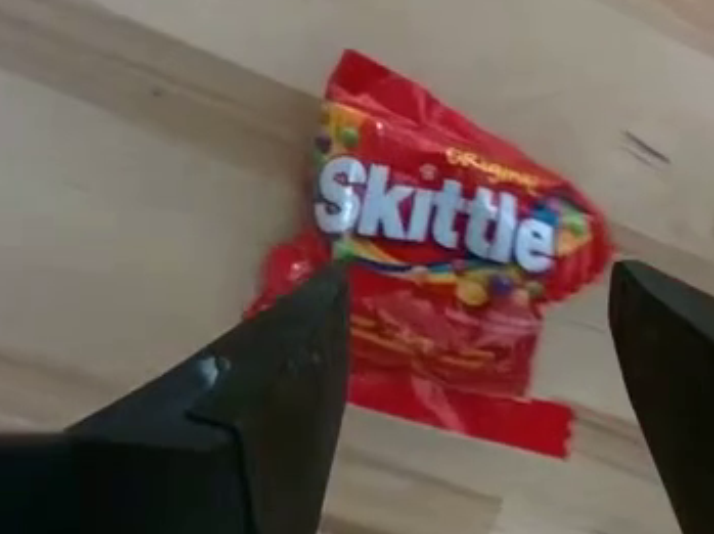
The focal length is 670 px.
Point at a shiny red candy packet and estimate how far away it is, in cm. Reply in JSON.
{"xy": [469, 236], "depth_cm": 12.8}
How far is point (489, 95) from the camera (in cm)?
14.7
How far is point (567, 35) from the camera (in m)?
0.148
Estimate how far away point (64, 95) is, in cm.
13.5
